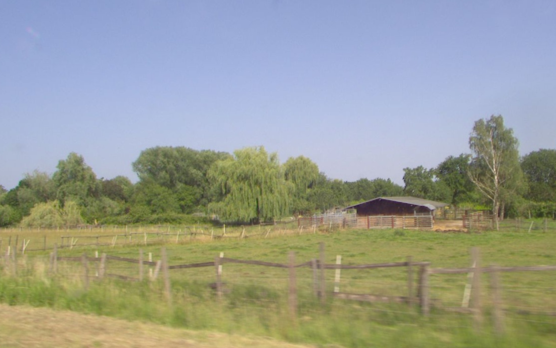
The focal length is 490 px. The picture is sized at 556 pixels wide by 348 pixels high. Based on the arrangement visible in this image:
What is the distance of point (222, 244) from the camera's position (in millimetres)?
48130

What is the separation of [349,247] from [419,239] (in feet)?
27.9

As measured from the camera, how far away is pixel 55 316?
906 cm

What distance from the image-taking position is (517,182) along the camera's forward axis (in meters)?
63.4

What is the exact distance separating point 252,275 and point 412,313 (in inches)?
521

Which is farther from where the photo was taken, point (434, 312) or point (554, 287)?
point (554, 287)

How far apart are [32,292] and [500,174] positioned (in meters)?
61.6

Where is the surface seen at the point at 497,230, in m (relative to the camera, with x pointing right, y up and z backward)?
(23.21, -5.67, -49.55)

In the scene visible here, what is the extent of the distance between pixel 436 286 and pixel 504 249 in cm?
1967

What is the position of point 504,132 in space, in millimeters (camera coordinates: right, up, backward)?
(30699, 5400, -64570)

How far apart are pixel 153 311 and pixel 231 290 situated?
12.1ft

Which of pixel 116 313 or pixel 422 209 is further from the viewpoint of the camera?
pixel 422 209

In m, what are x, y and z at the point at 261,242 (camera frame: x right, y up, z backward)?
(-1.51, -6.49, -48.08)

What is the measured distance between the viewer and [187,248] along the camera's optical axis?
1633 inches

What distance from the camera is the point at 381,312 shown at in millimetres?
10142

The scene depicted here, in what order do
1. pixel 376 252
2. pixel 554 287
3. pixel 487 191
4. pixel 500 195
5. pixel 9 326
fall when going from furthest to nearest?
pixel 487 191 → pixel 500 195 → pixel 376 252 → pixel 554 287 → pixel 9 326

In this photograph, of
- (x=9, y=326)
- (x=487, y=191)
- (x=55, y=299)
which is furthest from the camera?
(x=487, y=191)

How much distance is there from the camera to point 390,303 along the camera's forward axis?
1037cm

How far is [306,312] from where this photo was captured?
10.9m

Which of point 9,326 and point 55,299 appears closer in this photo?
point 9,326

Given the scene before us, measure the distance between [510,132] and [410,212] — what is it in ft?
57.9

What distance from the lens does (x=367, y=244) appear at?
4320cm

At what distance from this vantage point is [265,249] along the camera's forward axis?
3951 cm
